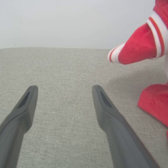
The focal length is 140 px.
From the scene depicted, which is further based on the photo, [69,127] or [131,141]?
[69,127]

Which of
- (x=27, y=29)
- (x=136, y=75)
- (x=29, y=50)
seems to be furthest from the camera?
(x=27, y=29)

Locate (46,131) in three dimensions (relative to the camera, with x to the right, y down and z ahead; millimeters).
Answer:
(-55, 70, 199)

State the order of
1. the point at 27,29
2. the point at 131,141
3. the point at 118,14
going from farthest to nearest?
the point at 27,29 → the point at 118,14 → the point at 131,141

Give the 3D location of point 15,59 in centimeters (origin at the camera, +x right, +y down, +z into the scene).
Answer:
(-20.0, -7.1, 38.1)

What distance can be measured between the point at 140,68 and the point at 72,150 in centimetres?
25.0

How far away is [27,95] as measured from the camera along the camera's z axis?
91 millimetres

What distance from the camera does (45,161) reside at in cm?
17.0

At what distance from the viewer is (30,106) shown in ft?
0.27

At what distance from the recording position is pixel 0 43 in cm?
66.9

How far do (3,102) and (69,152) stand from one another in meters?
0.15

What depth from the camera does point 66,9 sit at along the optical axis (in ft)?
1.85

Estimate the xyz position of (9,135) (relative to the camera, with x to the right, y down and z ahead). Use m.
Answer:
(-0.036, 0.025, 0.063)

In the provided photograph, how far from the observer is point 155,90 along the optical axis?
0.727 feet

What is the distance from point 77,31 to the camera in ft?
2.02

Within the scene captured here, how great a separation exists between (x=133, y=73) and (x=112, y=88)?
0.08m

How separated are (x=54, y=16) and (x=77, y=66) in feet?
1.21

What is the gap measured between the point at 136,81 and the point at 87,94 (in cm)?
11.0

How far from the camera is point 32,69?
33.1 cm

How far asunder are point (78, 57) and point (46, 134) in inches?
9.95

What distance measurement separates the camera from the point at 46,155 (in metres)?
0.17

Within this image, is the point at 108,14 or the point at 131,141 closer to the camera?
the point at 131,141

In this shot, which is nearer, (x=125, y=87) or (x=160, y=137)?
(x=160, y=137)
